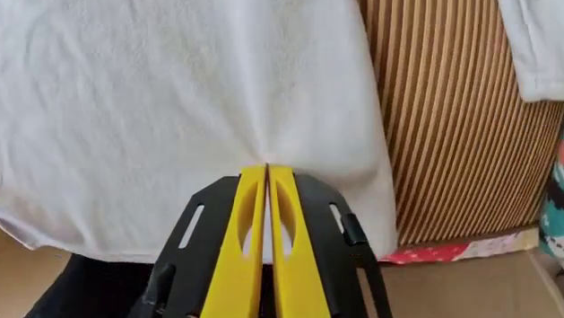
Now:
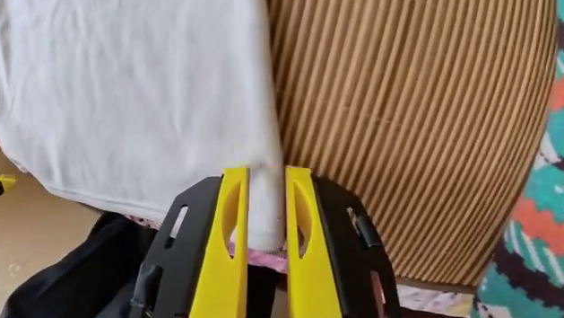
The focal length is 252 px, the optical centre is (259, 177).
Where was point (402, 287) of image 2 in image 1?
[479, 242]
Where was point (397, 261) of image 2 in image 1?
[478, 221]
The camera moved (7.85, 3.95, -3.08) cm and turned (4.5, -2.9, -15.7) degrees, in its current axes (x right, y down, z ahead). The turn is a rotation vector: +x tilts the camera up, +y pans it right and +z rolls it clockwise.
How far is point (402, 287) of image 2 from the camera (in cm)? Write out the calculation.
In image 1: (479, 242)
Lens distortion: too large to triangulate
Estimated depth ≈ 22.0 cm
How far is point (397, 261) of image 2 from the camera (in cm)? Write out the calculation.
In image 1: (478, 221)
Lens distortion: too large to triangulate
Estimated depth ≈ 20.9 cm
